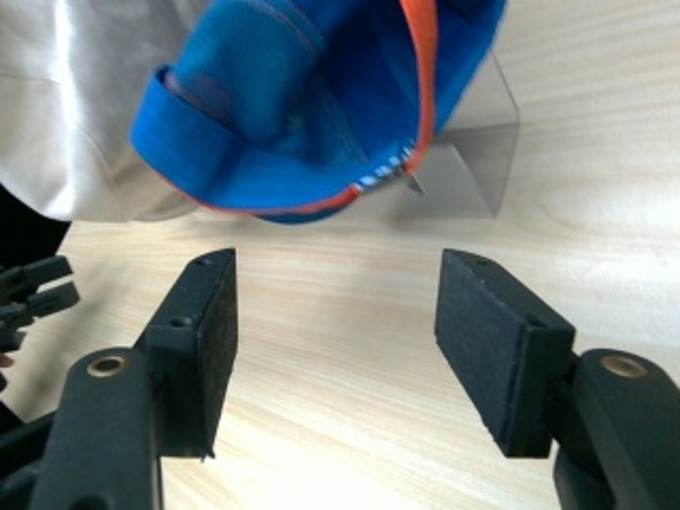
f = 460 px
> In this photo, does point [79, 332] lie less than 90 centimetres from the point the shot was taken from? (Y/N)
Y.
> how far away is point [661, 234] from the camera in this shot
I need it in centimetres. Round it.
22 centimetres.
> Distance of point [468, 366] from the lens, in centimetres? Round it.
9 centimetres.
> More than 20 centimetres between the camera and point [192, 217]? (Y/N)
Y.
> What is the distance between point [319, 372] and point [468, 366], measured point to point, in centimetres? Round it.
20 centimetres.
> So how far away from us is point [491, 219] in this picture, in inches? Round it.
10 inches.
